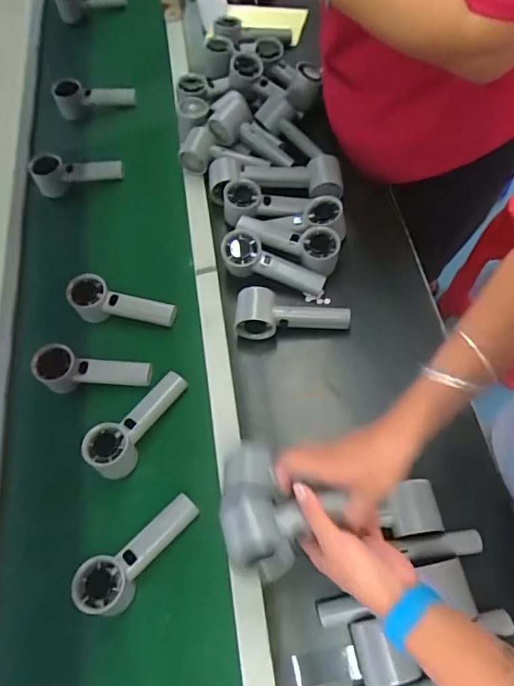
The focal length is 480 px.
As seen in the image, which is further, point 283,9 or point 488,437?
point 283,9

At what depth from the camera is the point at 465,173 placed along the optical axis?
2.430 ft

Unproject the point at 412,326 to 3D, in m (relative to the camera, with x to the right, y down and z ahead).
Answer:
(0.224, -0.024, 0.688)

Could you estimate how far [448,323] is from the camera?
1.337 meters

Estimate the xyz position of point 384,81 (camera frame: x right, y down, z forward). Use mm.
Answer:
(165, -339, 622)

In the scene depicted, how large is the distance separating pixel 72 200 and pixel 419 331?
647 millimetres

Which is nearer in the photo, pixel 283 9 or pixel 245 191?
pixel 245 191

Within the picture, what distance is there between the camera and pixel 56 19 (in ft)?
3.393

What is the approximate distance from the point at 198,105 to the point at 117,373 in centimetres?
48.3

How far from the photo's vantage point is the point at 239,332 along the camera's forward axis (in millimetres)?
683

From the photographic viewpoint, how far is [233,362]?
695 mm

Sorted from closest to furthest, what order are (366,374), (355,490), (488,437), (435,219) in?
(355,490) < (488,437) < (366,374) < (435,219)

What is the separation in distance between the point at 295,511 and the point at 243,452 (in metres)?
0.087

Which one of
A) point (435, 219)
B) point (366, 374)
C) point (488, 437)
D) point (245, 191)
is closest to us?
point (488, 437)

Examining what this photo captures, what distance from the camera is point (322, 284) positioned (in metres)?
0.705

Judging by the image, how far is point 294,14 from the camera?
39.22 inches

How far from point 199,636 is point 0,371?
0.520m

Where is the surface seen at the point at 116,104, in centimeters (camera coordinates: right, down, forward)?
(-26.7, -45.4, 91.2)

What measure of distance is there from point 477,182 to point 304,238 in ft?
1.017

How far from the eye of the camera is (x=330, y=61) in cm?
67.8

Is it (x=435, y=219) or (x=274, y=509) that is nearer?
(x=274, y=509)

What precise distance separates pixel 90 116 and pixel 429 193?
65.1cm

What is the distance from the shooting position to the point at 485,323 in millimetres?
395
